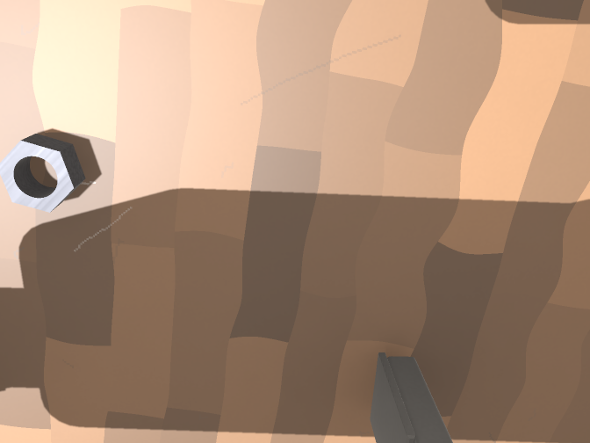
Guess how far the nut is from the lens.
101 millimeters

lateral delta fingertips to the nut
left by 22 millimeters

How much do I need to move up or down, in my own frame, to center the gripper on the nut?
up by 49 millimeters

